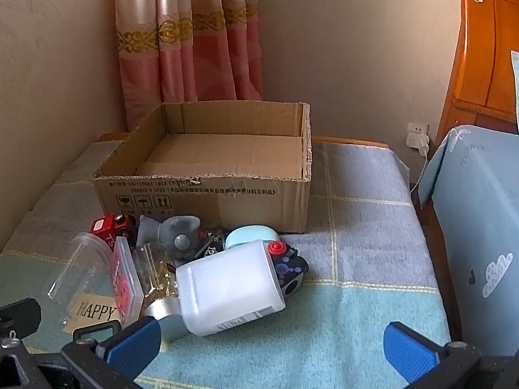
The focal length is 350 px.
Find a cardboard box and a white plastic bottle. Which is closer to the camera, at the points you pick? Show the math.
Cardboard box: pixel (232, 165), depth ≈ 49.6 cm
White plastic bottle: pixel (229, 288), depth ≈ 28.4 cm
Comparison: 28.4 < 49.6
Closer: white plastic bottle
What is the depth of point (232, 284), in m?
0.285
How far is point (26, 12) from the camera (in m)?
0.334
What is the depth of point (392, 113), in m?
1.196
